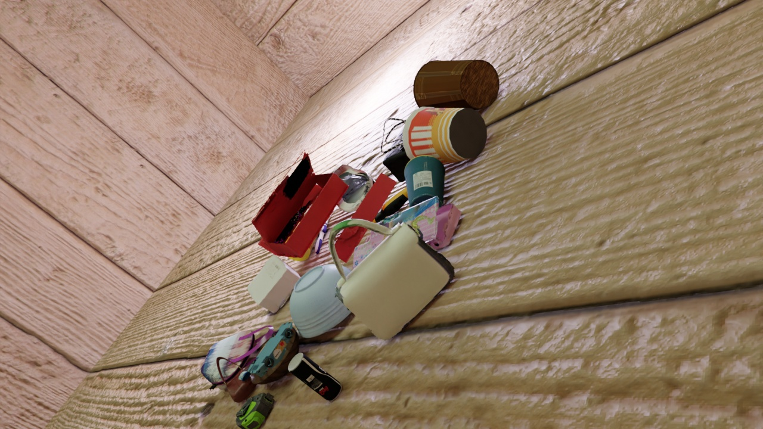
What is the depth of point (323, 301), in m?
0.946
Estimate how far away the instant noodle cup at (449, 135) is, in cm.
105.2
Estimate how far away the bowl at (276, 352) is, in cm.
99.6
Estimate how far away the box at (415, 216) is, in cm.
94.8
